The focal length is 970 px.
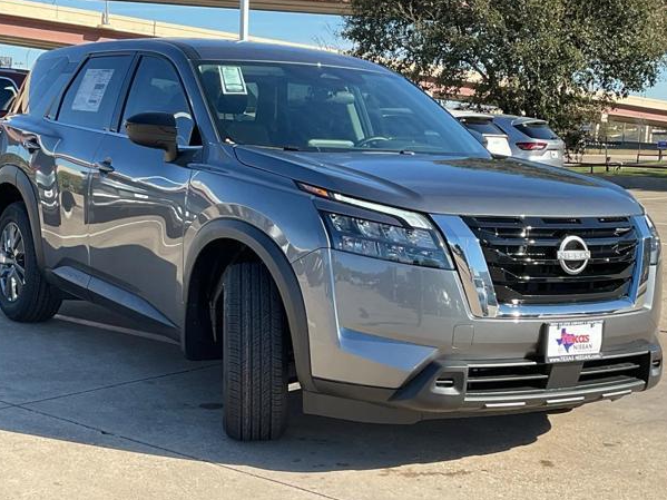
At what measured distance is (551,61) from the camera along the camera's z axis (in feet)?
86.6

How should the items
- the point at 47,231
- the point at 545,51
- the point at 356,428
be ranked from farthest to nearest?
1. the point at 545,51
2. the point at 47,231
3. the point at 356,428

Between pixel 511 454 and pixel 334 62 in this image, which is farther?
pixel 334 62

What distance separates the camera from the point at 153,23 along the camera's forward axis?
215 ft

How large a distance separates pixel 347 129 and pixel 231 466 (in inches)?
75.2

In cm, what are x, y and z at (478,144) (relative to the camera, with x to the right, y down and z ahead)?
(83, -61, 560)

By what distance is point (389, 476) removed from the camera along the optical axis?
13.9 ft

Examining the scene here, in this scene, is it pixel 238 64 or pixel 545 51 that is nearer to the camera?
pixel 238 64

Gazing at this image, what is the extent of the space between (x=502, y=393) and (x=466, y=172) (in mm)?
1084

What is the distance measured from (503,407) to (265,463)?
42.5 inches

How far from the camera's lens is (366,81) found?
5.67 metres

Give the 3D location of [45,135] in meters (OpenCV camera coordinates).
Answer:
(-1.87, -0.74, 6.32)

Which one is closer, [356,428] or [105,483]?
[105,483]

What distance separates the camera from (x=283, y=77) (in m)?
5.35

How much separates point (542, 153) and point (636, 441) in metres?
12.6

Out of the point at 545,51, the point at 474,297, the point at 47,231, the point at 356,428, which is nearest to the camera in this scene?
the point at 474,297

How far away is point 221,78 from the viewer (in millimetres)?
5205

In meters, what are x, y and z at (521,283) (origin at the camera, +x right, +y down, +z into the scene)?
(0.77, 0.14, 4.01)

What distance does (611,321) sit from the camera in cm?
419

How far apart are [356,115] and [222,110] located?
0.77 metres

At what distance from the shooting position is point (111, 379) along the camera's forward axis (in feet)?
18.3

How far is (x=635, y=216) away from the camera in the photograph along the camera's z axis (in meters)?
4.46

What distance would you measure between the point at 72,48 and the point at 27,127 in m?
0.63
